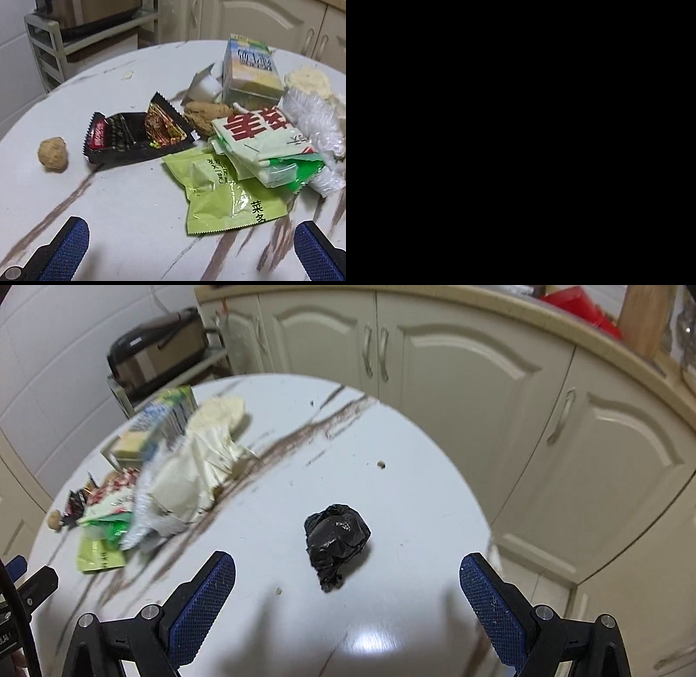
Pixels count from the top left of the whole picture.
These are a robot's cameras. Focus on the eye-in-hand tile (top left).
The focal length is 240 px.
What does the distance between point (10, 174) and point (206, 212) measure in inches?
7.61

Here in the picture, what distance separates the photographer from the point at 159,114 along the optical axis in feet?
0.783

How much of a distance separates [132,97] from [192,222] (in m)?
0.173

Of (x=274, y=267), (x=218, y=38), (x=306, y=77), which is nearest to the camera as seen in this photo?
(x=274, y=267)

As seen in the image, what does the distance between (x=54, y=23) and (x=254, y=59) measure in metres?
0.657

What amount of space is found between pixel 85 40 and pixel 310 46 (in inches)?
27.78

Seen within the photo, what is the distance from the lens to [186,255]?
0.169 meters

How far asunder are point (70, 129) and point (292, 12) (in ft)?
2.351

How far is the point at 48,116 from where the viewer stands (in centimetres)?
28.1

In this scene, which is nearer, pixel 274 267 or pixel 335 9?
pixel 274 267

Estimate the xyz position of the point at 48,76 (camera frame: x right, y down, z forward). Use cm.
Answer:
(-53.2, -27.9, 98.4)

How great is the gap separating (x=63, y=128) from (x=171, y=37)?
916 millimetres

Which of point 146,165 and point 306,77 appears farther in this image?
point 306,77

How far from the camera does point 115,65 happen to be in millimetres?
360

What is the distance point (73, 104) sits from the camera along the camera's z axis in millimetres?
296

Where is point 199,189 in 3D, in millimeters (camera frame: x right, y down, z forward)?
(21, 39, 199)

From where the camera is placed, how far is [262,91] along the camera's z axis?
25.0 centimetres

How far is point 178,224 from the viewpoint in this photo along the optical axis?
18.6 centimetres

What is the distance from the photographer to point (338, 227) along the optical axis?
17.7 cm

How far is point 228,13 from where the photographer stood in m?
0.811

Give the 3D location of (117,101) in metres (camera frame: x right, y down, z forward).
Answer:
(-0.065, -0.047, 0.297)

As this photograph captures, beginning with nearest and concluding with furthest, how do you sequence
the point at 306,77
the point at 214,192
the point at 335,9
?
the point at 214,192, the point at 306,77, the point at 335,9

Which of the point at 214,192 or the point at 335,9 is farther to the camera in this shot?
the point at 335,9
